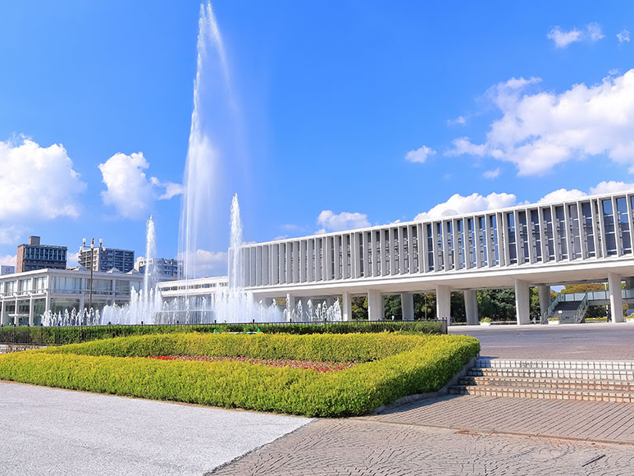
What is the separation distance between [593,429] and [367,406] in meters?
3.31

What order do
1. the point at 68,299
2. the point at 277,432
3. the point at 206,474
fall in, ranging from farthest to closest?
the point at 68,299 → the point at 277,432 → the point at 206,474

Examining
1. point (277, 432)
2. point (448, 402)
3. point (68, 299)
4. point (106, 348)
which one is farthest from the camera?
point (68, 299)

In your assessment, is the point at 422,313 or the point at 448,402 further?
the point at 422,313

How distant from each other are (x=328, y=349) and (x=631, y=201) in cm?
4048

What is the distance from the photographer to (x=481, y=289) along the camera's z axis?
63013 mm

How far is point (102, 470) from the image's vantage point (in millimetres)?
5733

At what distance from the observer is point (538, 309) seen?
251 ft

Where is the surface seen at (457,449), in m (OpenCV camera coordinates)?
(1.72, 2.58, 6.54)

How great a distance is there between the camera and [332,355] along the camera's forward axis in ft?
49.6

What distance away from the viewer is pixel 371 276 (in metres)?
60.6

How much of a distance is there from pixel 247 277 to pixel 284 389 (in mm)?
65127

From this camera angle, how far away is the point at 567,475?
212 inches

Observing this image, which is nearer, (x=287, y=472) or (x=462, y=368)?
(x=287, y=472)

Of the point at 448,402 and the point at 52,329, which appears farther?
the point at 52,329

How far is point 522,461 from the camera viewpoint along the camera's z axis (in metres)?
5.94

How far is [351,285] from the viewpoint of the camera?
6185 cm

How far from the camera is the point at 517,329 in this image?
135ft

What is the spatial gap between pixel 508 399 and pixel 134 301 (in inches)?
1723

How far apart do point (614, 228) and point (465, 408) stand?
4283 cm

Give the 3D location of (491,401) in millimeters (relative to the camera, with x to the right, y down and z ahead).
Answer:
(3260, 3055, 9984)

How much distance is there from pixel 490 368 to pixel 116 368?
8.59 meters

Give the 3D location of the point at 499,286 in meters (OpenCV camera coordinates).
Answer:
(19.88, 5.31, 58.14)
